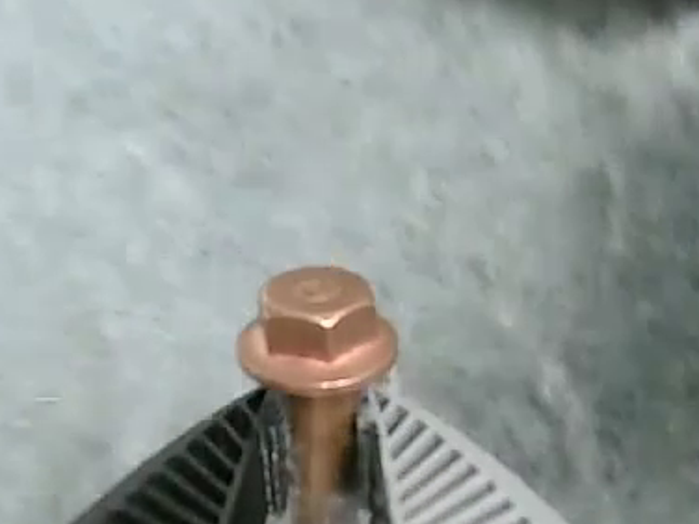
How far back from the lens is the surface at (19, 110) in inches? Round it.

11 in.

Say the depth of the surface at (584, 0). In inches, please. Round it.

8 in.

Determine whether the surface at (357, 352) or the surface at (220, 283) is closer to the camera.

The surface at (357, 352).

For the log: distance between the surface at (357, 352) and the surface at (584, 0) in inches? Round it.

5 in.

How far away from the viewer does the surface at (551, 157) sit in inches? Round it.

8 in.

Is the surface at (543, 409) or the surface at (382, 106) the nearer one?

The surface at (543, 409).

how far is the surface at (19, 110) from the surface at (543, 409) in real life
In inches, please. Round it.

8 in.

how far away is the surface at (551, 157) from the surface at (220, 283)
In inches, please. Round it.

4 in.

